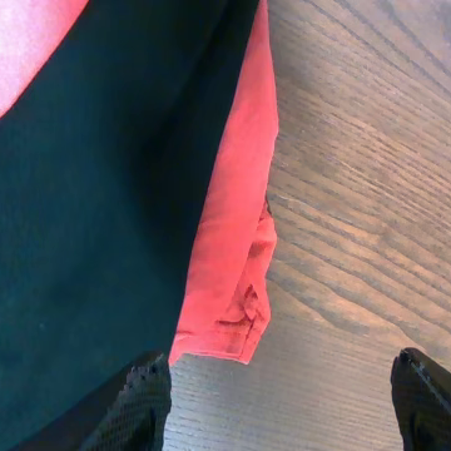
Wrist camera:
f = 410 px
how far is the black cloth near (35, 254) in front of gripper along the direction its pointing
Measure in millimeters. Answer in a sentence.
The gripper's remaining advance to be level with the black cloth near (35, 254) is 94 mm.

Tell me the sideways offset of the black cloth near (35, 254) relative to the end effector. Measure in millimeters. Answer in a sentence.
The lateral move that lines the hand up with the black cloth near (35, 254) is 116 mm to the left.

